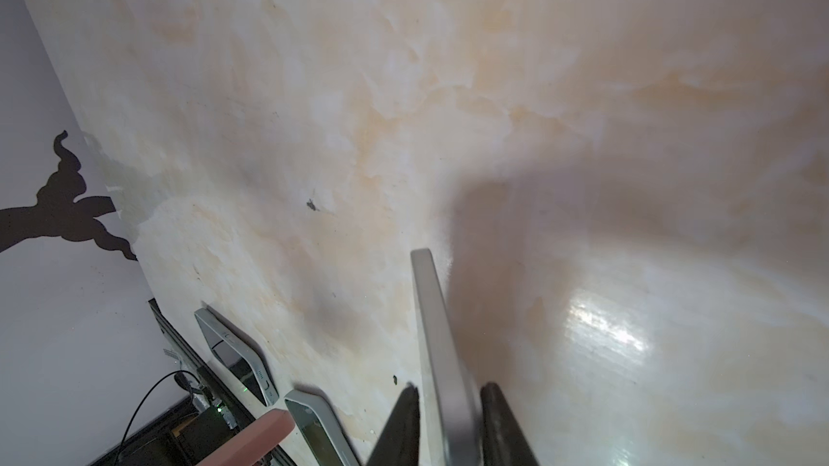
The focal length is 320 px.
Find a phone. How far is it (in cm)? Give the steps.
Location: (234, 355)
Edges: (195, 311), (277, 399)
Size in pixels = sqrt((277 - 195)^2 + (399 - 311)^2) = 120 px
True size ≈ 15.2 cm
Distance from the camera = focal length * true size / size in pixels = 320 * 15.2 / 120 = 40.5 cm
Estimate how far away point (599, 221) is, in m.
0.101
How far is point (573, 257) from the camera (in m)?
0.111
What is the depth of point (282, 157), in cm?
19.3
